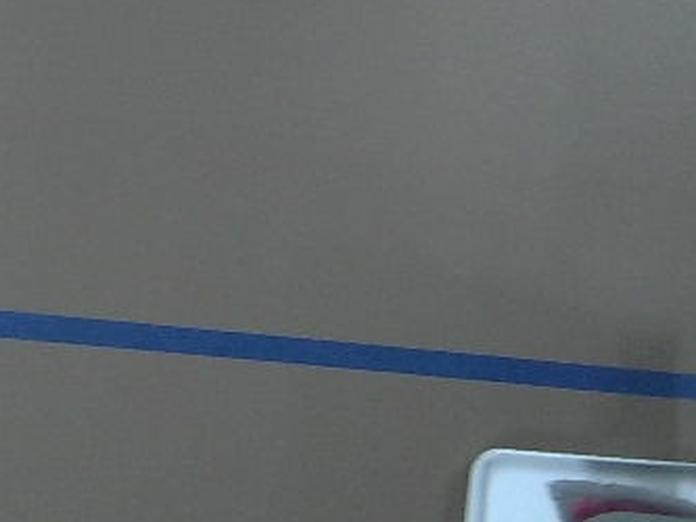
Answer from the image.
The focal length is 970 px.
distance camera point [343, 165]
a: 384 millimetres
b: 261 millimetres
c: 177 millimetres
a
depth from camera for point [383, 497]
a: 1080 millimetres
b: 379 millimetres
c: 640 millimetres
b
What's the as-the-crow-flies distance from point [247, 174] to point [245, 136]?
15 millimetres.
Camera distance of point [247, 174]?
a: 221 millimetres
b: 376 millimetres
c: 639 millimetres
b
